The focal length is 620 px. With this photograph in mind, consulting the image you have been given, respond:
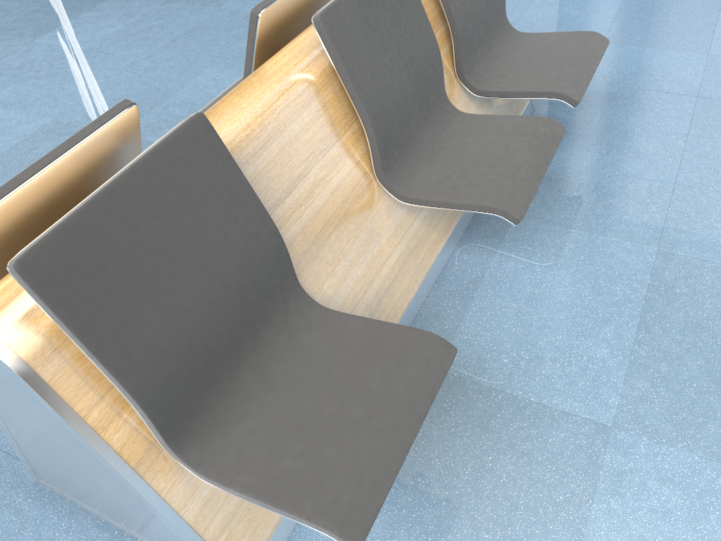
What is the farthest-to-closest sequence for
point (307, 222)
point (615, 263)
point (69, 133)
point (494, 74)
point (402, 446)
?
point (69, 133), point (494, 74), point (615, 263), point (307, 222), point (402, 446)

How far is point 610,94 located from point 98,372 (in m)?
2.52

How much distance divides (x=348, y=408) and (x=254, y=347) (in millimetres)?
264

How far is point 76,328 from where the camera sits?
3.42 feet

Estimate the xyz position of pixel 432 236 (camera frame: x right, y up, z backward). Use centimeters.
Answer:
(24, 11, -209)

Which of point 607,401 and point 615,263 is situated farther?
point 615,263

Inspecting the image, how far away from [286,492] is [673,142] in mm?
2141

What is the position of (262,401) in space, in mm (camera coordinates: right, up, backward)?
(-213, -285, -1353)

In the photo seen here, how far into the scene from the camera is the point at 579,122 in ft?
8.81

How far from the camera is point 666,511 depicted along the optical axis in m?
1.47

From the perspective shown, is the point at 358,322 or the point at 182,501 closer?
the point at 182,501

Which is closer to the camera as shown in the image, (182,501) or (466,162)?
(182,501)

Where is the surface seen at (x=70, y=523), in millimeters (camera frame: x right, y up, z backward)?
(-749, -653, -1615)

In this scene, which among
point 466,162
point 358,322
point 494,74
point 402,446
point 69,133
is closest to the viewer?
point 402,446

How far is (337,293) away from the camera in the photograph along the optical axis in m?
1.69

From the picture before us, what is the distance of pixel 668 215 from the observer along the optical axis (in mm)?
2200

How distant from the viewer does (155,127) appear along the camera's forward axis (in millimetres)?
3083

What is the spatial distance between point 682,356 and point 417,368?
0.90m

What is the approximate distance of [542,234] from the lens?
2.20m

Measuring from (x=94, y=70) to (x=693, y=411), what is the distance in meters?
3.51

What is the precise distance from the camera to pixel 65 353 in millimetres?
1096

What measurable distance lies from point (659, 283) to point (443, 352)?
0.98 metres

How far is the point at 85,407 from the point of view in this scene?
1123 mm
